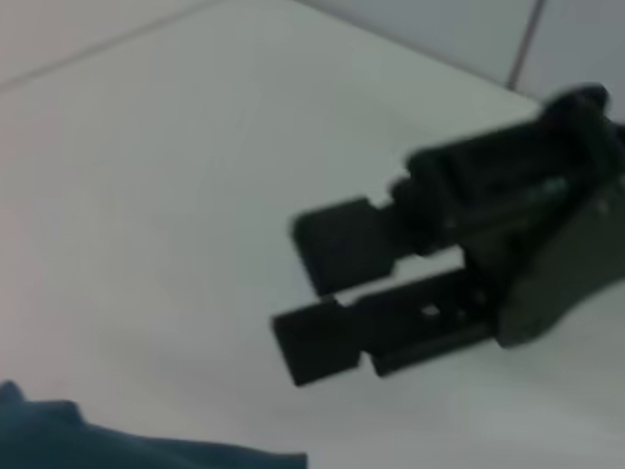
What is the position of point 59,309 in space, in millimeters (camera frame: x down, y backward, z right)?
(27, -414, -91)

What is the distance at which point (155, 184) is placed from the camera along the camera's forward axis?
1.643ft

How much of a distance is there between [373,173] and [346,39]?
173mm

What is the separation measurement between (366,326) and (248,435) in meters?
0.09

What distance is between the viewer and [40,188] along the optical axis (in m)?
0.48

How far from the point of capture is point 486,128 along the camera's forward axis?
63.7cm

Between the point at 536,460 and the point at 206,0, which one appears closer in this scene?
the point at 536,460

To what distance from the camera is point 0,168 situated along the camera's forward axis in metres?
0.48

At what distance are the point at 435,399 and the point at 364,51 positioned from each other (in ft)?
1.07

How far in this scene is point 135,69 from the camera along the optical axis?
59.2 cm

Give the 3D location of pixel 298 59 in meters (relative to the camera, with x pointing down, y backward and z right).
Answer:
(-0.105, -0.656, -0.008)

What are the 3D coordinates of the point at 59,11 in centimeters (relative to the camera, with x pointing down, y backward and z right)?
(-12.5, -62.8, -14.1)

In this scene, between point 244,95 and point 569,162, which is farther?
point 244,95

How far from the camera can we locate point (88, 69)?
0.58 metres

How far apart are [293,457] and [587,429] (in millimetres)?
123

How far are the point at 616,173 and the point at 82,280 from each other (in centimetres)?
22.6

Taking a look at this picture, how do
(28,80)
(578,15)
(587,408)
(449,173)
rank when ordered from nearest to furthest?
(449,173) → (587,408) → (28,80) → (578,15)

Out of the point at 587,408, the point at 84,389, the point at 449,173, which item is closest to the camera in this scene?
the point at 449,173

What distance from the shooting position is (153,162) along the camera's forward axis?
0.52 meters

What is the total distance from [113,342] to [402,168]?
0.21m

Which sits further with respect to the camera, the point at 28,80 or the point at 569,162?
the point at 28,80

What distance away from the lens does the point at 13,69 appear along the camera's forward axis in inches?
22.06

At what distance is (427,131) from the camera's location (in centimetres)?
61.4
